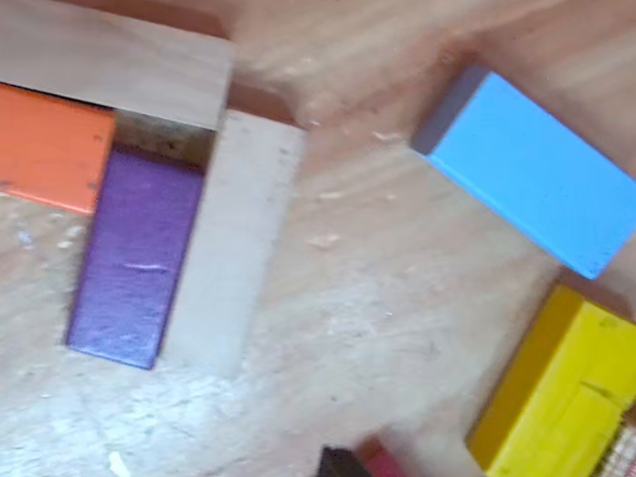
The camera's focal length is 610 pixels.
What is the depth value of the surface at (429, 256) (centimetres)?
Approximately 21.6 centimeters.
Determine whether the surface at (80, 3) or the surface at (291, 253) is closer to the camera.
Pretty sure it's the surface at (80, 3).
Find the distance between the surface at (79, 157) and the camera. Report lengths in centimetres.
It's 16.6 centimeters away.
Distance of the surface at (506, 290) from the lens (centimetres)?
Somewhere near 22.6 centimeters.
